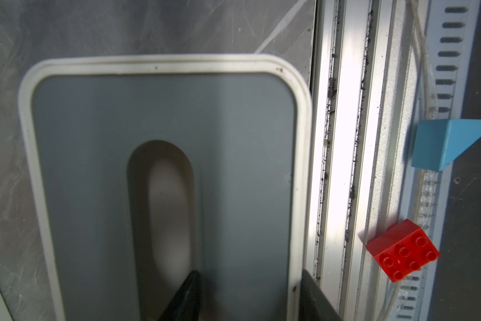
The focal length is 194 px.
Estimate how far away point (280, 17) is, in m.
0.177
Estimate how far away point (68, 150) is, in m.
0.080
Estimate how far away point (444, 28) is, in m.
0.168
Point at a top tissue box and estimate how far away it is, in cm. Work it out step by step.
Pixel: (164, 120)
Endpoints: (34, 200), (305, 200)
Size in pixels = 305 - 34 = 271 px
Physical size ~ 11.4 cm
Depth = focal length * physical size / size in pixels = 194 * 11.4 / 271 = 8.2 cm
